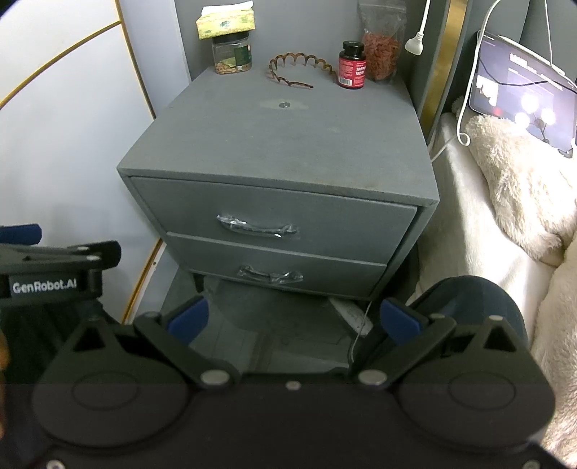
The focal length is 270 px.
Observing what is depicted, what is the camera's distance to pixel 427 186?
336mm

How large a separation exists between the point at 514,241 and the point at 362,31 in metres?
0.579

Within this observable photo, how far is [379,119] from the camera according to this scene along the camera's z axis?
0.435 metres

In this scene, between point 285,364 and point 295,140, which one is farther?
point 285,364

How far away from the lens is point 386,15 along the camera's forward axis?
1.387 feet

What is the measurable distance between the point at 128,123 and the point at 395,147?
22.96 inches

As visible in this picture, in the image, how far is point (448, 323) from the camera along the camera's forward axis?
0.234ft

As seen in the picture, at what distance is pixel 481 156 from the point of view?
0.349 m

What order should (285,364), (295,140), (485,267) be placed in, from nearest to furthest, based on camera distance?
(485,267)
(295,140)
(285,364)

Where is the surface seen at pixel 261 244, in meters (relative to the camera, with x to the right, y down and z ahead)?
(-0.049, 0.023, 0.511)

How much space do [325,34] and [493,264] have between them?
63.1 cm

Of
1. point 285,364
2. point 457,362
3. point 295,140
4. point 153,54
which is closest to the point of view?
point 457,362

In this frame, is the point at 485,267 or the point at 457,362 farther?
the point at 485,267

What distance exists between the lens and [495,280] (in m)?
0.279

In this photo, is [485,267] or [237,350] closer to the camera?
[485,267]

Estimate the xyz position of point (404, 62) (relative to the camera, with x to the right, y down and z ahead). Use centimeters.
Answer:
(27.9, -40.4, 50.5)

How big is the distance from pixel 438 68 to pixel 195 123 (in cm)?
46.4

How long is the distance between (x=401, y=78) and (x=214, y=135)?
18.60 inches

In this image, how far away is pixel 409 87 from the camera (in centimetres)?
52.5

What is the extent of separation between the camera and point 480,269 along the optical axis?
297mm

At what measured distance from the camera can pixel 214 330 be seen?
2.605ft

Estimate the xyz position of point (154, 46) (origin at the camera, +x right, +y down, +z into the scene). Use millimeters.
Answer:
(-358, -497, 527)

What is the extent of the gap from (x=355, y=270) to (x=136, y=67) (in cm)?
69.6
